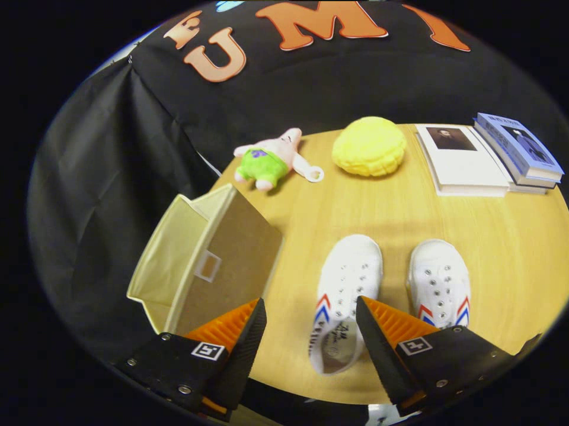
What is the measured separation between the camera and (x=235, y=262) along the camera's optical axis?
0.281 m

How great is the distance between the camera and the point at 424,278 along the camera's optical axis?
18.4 cm

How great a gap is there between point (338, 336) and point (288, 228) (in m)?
0.298

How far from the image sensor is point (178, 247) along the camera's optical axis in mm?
383

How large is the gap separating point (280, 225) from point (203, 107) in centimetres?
79.7

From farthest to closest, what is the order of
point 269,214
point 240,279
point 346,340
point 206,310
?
point 269,214
point 240,279
point 206,310
point 346,340

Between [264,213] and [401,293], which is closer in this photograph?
[401,293]

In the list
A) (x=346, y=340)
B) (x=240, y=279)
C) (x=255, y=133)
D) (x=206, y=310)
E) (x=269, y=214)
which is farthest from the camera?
(x=255, y=133)

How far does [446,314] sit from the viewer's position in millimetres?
136

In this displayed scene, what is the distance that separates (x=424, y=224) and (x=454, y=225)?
5.5cm

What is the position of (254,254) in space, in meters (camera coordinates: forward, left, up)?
(0.323, 0.052, -0.080)

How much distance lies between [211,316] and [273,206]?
360mm

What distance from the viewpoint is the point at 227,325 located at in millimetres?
97

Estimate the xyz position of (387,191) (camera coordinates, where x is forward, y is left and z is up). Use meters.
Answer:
(0.348, -0.204, 0.051)

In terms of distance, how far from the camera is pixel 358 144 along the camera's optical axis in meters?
0.359

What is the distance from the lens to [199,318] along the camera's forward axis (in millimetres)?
205

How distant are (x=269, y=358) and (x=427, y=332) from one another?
12.49 inches

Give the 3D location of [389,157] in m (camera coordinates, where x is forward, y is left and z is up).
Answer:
(0.324, -0.200, 0.128)

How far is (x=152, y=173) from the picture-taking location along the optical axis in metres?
0.832

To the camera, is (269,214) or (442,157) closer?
(442,157)

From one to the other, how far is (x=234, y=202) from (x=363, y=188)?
0.268 m

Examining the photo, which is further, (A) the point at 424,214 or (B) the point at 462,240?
(A) the point at 424,214

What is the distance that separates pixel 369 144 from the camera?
1.113ft
